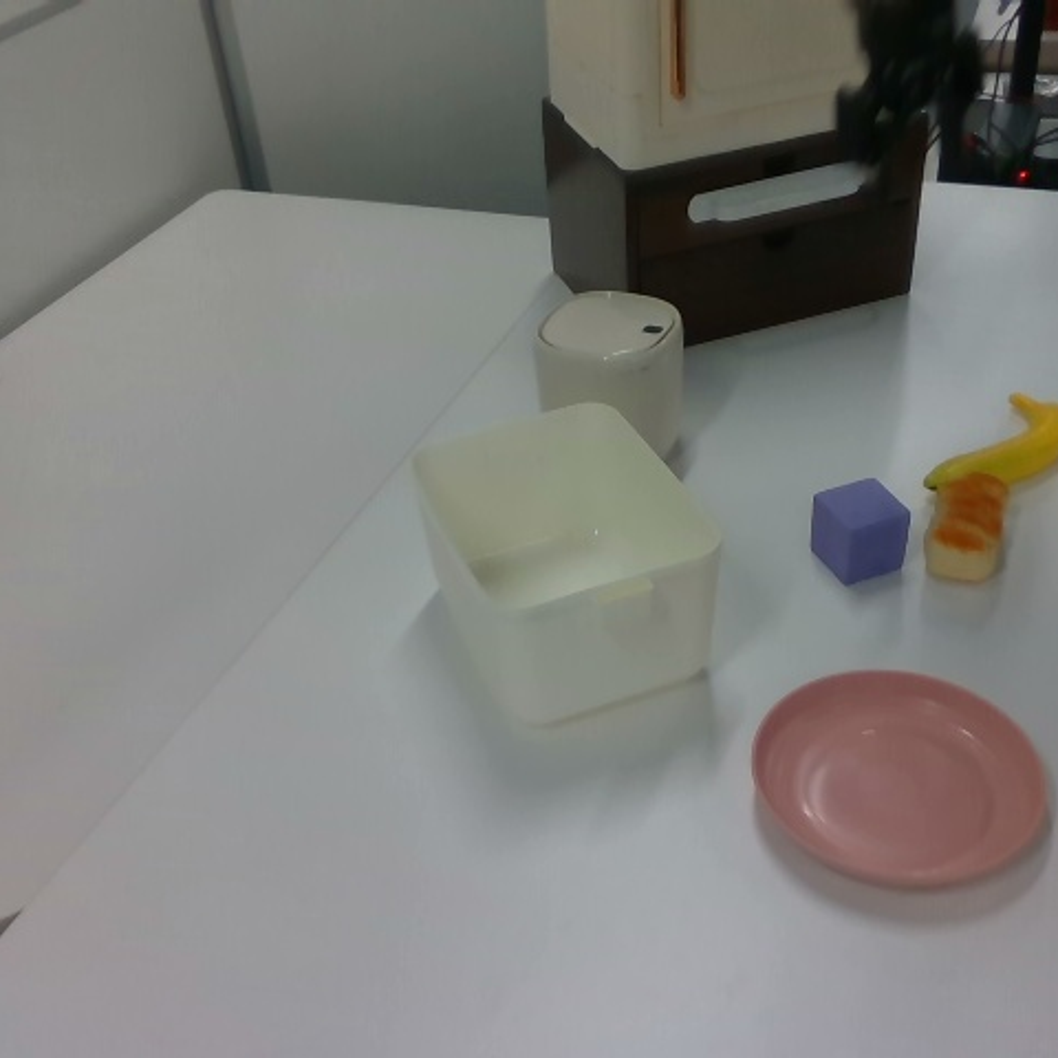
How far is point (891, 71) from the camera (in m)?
1.030
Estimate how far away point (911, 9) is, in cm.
99.1
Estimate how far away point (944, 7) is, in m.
0.997
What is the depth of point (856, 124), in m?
1.034
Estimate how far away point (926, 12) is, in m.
0.993
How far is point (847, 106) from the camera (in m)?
1.034
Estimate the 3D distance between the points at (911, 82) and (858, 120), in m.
0.054
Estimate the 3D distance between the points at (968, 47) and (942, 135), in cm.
7.7
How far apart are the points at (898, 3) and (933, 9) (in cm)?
2.7
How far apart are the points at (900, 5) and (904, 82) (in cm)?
6.8
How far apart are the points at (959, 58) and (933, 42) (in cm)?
9.1
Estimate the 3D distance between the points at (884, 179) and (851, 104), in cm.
7.5
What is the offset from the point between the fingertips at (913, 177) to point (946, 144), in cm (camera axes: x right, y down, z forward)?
3.1, -3.1, 1.2
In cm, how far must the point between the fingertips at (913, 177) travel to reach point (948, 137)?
4.7
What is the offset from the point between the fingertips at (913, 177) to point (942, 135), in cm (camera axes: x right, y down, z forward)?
2.7, -3.8, 1.0
